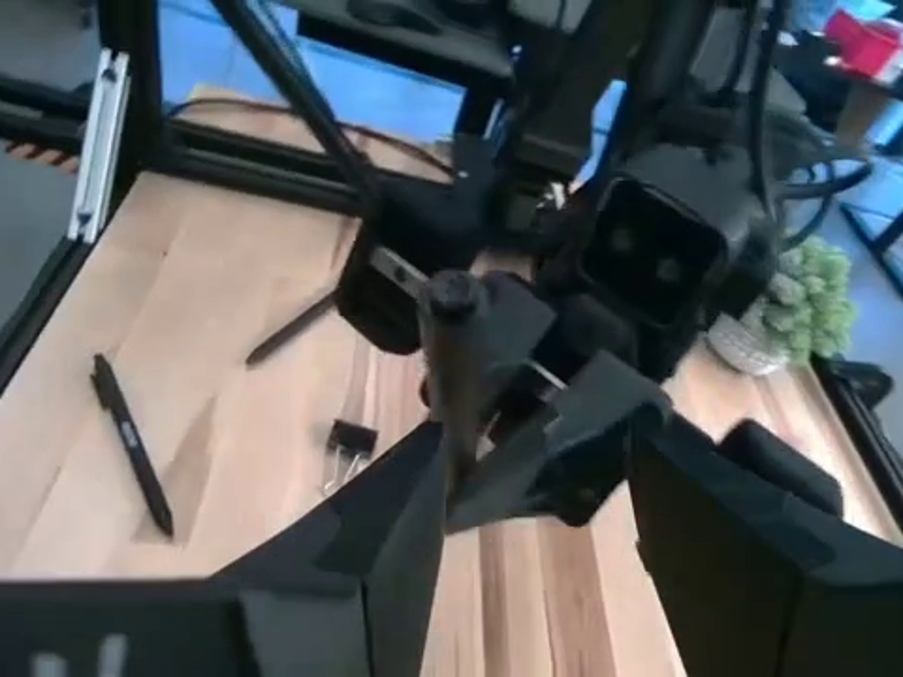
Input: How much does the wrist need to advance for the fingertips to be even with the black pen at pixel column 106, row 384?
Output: 263 mm
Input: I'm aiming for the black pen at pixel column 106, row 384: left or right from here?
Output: Left
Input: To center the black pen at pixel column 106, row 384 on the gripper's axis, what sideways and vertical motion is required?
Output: Left by 261 mm, then down by 112 mm
